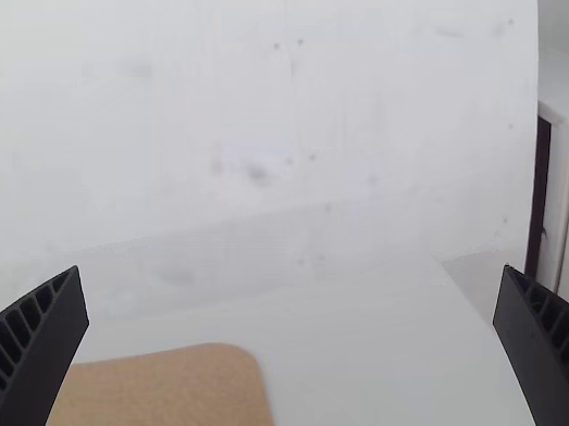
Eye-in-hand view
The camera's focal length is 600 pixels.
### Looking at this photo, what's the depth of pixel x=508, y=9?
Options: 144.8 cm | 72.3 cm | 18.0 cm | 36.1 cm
72.3 cm

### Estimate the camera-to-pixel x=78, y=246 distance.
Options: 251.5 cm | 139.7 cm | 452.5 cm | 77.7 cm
77.7 cm

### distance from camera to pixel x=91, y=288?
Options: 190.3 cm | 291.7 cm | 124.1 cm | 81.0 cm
81.0 cm

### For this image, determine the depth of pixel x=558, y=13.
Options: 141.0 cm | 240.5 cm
240.5 cm

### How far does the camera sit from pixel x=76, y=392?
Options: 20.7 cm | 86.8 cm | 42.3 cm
42.3 cm

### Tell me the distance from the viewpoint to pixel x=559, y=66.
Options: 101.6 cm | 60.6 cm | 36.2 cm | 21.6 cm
101.6 cm

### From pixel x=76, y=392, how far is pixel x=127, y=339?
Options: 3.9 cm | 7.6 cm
7.6 cm

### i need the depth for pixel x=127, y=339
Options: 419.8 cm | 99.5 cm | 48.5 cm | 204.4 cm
48.5 cm

